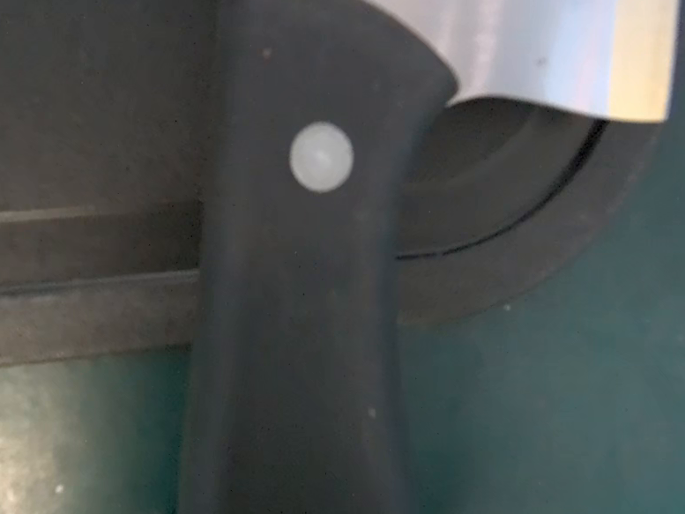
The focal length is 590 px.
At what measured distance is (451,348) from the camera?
101 mm

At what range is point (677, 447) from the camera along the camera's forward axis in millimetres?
113

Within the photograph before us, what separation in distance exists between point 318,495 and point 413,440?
2.8 centimetres

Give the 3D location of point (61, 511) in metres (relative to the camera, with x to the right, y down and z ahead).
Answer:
(-0.044, 0.037, 0.088)

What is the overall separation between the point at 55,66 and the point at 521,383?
0.088m

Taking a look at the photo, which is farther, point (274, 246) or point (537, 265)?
point (537, 265)

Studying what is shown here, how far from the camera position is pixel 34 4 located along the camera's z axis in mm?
80

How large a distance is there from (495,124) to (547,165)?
0.036 feet

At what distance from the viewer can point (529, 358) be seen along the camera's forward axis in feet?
0.344

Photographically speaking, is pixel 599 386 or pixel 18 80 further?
pixel 599 386

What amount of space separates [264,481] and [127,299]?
32 millimetres

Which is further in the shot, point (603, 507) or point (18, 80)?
point (603, 507)

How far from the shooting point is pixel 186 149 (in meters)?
0.087

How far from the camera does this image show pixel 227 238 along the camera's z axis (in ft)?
0.259

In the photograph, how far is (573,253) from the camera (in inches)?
4.08

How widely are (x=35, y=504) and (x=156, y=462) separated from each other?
0.064 ft

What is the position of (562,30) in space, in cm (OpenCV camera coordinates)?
(3.4, -3.3, 9.8)

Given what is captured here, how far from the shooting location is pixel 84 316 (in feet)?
0.279

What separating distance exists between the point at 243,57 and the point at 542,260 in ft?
0.187

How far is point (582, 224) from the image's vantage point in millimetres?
103

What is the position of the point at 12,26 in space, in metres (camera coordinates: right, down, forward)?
(-0.047, -0.031, 0.080)
